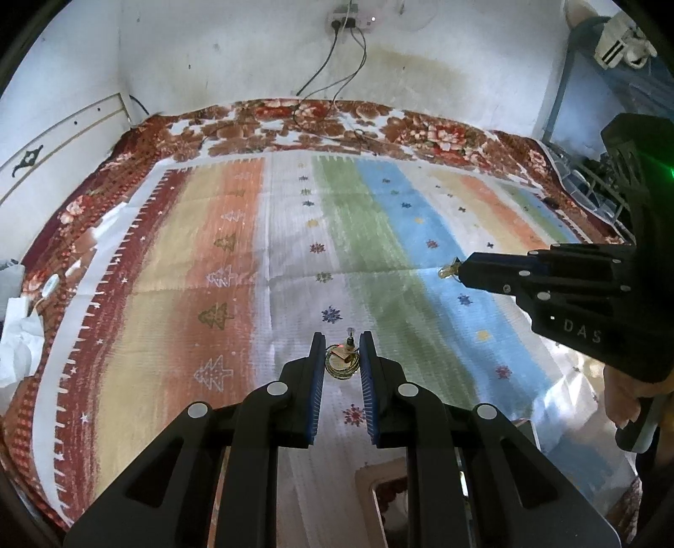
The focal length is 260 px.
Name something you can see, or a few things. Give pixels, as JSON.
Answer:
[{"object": "stained white wall", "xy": [253, 51]}]

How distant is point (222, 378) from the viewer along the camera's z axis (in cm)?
22.2

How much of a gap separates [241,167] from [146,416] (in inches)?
21.42

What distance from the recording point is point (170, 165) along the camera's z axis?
53.6 centimetres

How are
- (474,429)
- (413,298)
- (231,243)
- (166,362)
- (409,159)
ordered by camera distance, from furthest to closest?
(409,159), (231,243), (413,298), (166,362), (474,429)

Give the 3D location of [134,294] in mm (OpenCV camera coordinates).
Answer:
(-283, 22, 270)

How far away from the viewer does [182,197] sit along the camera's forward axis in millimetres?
439

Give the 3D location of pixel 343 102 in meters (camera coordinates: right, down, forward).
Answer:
(0.006, -0.702, 0.865)

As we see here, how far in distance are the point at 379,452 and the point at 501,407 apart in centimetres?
14.9

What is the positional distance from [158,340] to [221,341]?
81mm

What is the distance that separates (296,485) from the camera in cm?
16.3

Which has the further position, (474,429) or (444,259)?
(444,259)

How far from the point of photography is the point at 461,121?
0.977 m

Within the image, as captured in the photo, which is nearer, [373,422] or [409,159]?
[373,422]

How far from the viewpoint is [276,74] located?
2.520 ft

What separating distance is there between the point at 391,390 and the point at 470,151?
3.556 feet

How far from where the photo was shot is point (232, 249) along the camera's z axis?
350 mm

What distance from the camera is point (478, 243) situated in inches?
17.44
